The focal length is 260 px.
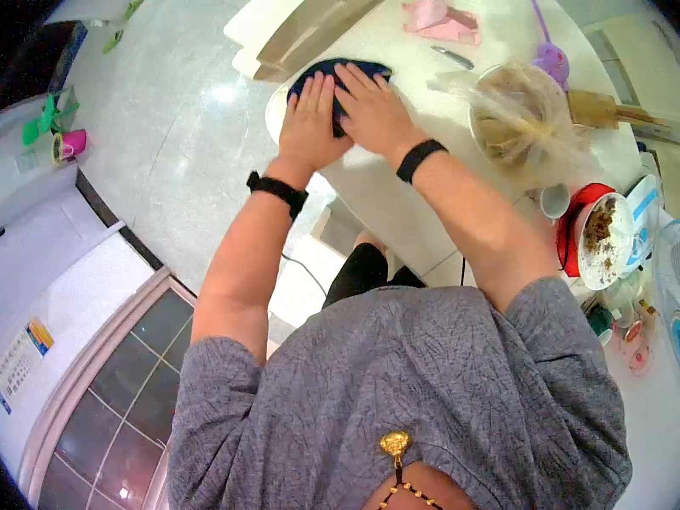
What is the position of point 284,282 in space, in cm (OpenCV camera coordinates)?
(-20.3, 10.1, 94.6)

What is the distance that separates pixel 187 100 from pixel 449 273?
1525 mm

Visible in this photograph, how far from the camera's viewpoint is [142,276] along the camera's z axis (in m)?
1.299

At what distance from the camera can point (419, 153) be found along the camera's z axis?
30.0cm

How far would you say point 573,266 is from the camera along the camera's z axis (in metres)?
0.383

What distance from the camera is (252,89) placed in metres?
1.020

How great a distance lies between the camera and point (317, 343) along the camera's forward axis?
256mm

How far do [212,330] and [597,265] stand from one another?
0.682 meters

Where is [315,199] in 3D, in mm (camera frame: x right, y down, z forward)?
(-123, -279, 1284)

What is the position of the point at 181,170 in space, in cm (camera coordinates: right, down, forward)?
(-88.0, -48.0, 120.9)

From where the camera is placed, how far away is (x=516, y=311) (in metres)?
0.184

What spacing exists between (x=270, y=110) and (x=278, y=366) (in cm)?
40.2

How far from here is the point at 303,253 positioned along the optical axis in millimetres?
807

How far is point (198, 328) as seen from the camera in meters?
0.243

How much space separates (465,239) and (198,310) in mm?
303

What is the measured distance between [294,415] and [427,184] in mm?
287

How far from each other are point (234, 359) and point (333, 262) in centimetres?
57.2

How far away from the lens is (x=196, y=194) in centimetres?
123.9
